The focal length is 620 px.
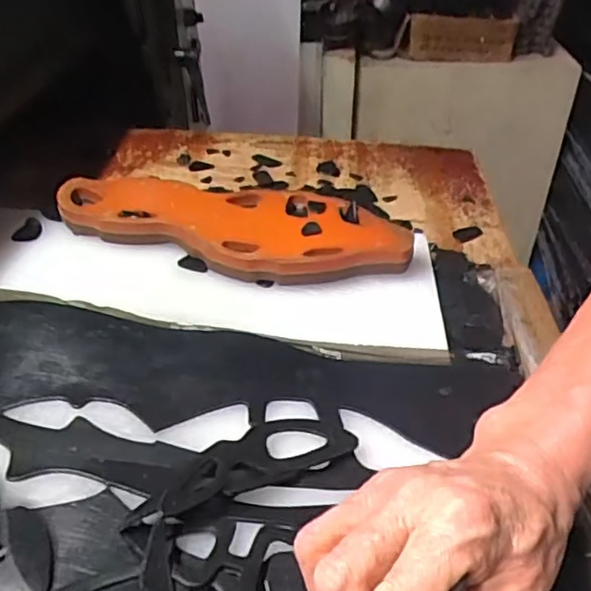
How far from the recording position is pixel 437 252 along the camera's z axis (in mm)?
593

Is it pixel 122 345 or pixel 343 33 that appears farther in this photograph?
pixel 343 33

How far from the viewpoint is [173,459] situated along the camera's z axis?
358 millimetres

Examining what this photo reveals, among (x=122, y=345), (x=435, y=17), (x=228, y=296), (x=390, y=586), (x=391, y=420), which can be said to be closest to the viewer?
(x=390, y=586)

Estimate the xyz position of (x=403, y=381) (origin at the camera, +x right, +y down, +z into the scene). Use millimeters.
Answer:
(70, 57, 408)

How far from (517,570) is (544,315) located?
0.27 meters

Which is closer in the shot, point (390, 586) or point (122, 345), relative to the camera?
point (390, 586)

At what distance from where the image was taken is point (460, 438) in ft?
1.21

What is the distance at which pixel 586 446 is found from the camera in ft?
0.98

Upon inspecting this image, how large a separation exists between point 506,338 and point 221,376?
0.24 meters

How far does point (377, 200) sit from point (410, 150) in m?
0.12

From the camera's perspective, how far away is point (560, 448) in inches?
11.76

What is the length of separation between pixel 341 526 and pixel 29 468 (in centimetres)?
18.7

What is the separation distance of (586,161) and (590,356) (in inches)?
56.05

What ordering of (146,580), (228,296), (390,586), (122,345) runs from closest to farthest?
(390,586)
(146,580)
(122,345)
(228,296)

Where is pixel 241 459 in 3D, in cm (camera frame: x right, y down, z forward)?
(-3.0, 9.1, 34.6)

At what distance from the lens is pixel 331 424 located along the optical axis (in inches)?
14.92

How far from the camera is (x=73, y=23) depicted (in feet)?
2.72

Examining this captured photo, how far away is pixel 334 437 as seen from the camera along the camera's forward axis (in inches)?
14.46

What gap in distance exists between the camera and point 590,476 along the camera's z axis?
29.7 centimetres

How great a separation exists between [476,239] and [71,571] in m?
0.47

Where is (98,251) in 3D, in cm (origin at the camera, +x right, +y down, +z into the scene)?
(-17.2, -3.9, 54.4)

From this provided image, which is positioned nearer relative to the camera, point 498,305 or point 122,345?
point 122,345
